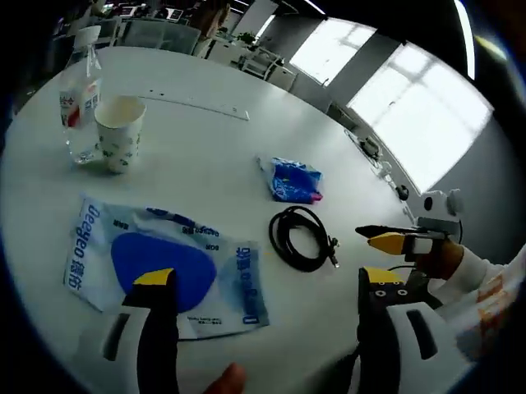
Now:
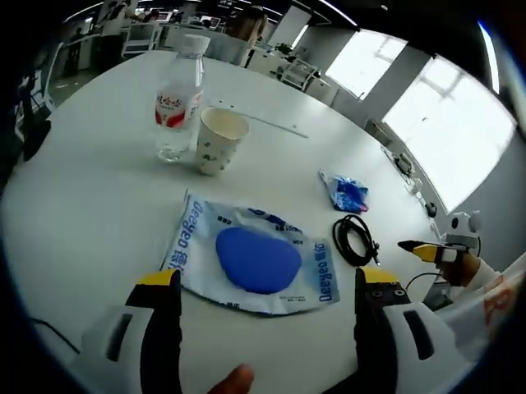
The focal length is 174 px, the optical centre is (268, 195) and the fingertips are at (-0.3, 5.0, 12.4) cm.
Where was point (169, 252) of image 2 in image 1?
[68, 262]
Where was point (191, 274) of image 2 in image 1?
[88, 287]
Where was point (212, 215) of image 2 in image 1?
[108, 219]
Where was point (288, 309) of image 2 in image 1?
[199, 334]
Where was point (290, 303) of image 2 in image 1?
[201, 326]
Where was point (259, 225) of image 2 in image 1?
[161, 228]
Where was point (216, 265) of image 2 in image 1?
[112, 277]
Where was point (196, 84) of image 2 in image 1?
[87, 75]
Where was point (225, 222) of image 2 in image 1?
[122, 227]
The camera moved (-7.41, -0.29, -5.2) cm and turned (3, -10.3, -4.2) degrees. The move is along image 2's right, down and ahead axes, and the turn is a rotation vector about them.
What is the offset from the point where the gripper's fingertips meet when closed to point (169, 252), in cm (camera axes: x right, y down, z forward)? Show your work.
Same point in image 1: (68, 262)
Lens distortion: too large to triangulate
Estimated depth ≈ 14.3 cm
Right of the camera ≈ -9.6 cm
Down from the camera ≈ 5.6 cm
From the fingertips = (right, down, depth) − fingertips = (-9.6, 5.6, 14.3) − (-0.3, 5.0, 12.4) = (-9.3, 0.6, 1.9) cm
Would closing now pinch that exact spot? no
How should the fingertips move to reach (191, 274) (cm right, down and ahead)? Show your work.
Same point in image 1: (88, 287)
Lens distortion: too large to triangulate
Estimated depth ≈ 14.6 cm
Right of the camera ≈ -7.6 cm
Down from the camera ≈ 7.8 cm
From the fingertips = (right, down, depth) − fingertips = (-7.6, 7.8, 14.6) − (-0.3, 5.0, 12.4) = (-7.3, 2.8, 2.2) cm
Would closing now pinch that exact spot? no
